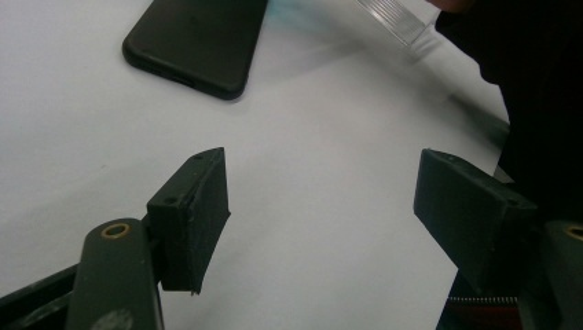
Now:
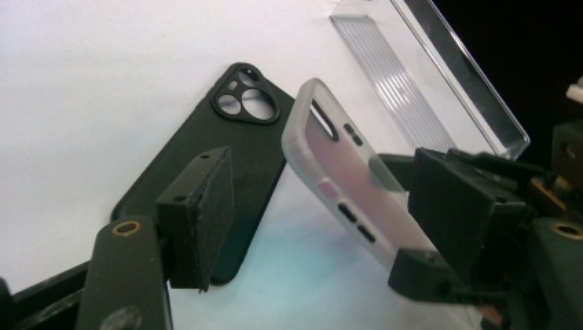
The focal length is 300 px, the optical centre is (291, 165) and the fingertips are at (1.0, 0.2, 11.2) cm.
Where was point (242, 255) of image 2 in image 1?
[246, 71]
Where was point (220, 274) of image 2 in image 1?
[228, 83]
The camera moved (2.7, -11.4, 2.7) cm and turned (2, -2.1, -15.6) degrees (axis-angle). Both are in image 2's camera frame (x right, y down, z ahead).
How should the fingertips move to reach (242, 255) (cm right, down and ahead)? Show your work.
Match in image 1: (246, 71)
Lens distortion: small
Corrected for the turn = (246, 71) rotated by (-2, 2.1, 15.6) degrees = (283, 76)
Parallax in y = 76 - 255 = -179 px
Pixels from centre = 76 - 165 = -89 px
Depth = (focal length * move down - pixels from centre * move ahead) / parallax = (300 * (-11.4) - (-89) * 2.7) / (-179) = (-3420 - (-240.3)) / (-179) = -3179.7 / (-179) = 17.8 cm
Right of the camera = (x - centre x) * depth / focal length = (242 - 291) * 17.8 / 300 = -2.9 cm
Down from the camera = (y - centre y) * depth / focal length = (255 - 165) * 17.8 / 300 = 5.3 cm
Offset = (right, down, depth) - fingertips = (-2.9, 5.3, 17.8) - (1.0, 0.2, 11.2) = (-3.9, 5.1, 6.6) cm
Between the fingers? no
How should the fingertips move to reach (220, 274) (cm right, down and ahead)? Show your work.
Match in image 1: (228, 83)
Lens distortion: small
Corrected for the turn = (228, 83) rotated by (-2, 2.1, 15.6) degrees = (262, 82)
Parallax in y = 82 - 274 = -192 px
Pixels from centre = 82 - 165 = -83 px
Depth = (focal length * move down - pixels from centre * move ahead) / parallax = (300 * (-11.4) - (-83) * 2.7) / (-192) = (-3420 - (-224.1)) / (-192) = -3195.9 / (-192) = 16.6 cm
Right of the camera = (x - centre x) * depth / focal length = (220 - 291) * 16.6 / 300 = -3.9 cm
Down from the camera = (y - centre y) * depth / focal length = (274 - 165) * 16.6 / 300 = 6.0 cm
Offset = (right, down, depth) - fingertips = (-3.9, 6.0, 16.6) - (1.0, 0.2, 11.2) = (-4.9, 5.8, 5.4) cm
Between the fingers? no
